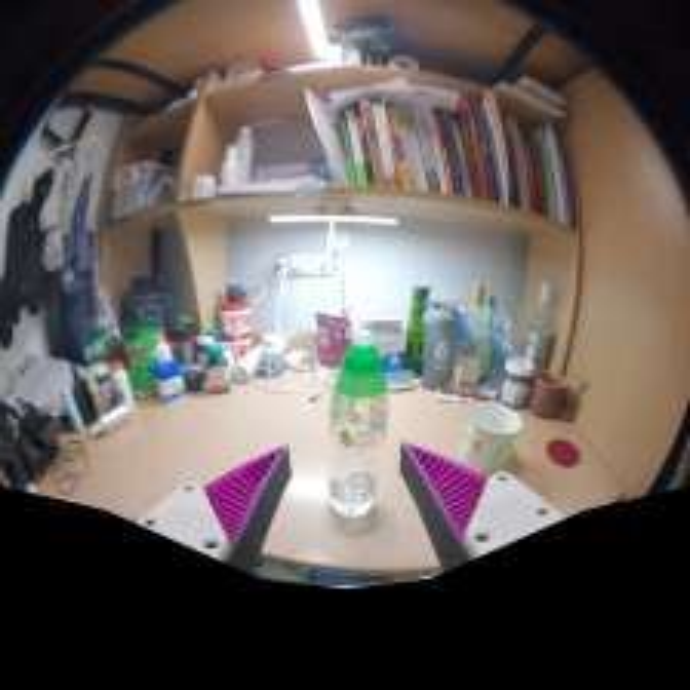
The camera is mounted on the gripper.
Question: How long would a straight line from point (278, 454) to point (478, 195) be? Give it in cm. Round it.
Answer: 61 cm

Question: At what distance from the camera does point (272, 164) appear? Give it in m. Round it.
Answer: 0.65 m

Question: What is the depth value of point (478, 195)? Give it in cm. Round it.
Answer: 47 cm

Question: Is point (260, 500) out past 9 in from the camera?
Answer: No

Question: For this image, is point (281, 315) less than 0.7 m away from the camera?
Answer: No

